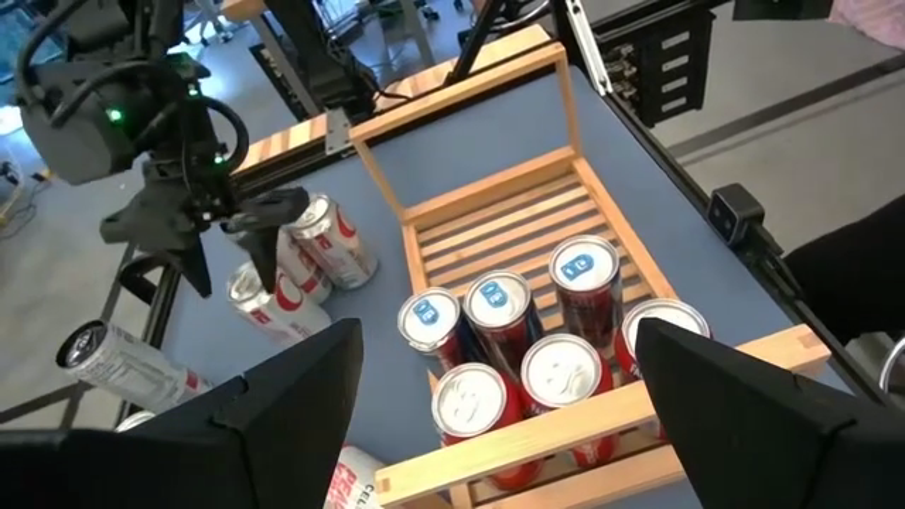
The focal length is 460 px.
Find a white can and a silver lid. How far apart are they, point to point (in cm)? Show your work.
White can: pixel (287, 316), depth ≈ 52.1 cm
Silver lid: pixel (560, 365), depth ≈ 31.5 cm
Offset in the image plane ≈ 26.4 cm
Depth offset = 52.1 - 31.5 = 20.6 cm
Straight-line distance = √(offset in the image plane² + depth offset²) = √(26.4² + 20.6²) = 33.5 cm
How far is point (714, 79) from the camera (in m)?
2.062
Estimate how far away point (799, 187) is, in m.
1.575
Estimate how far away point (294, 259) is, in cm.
57.4
